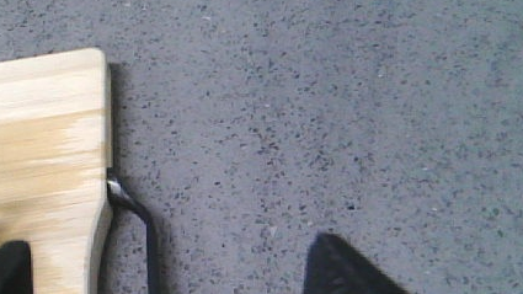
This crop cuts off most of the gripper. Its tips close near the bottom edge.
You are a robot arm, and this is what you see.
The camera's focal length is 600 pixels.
Guess how far the black handle at <155, 290> is from the lens. Answer in a sentence. The black handle at <155, 290> sits 23.7 centimetres from the camera.
sideways move needed to align with the black handle at <155, 290>? Answer in a sentence. Seen from the wrist camera, the black handle at <155, 290> is offset from the fingertips by 0.7 centimetres to the left.
Which way, up or down in its own camera frame, should the end effector shift to point directly at the black handle at <155, 290>? Answer in a sentence. For the fingers to point right at the black handle at <155, 290>, the wrist-cam view says move down.
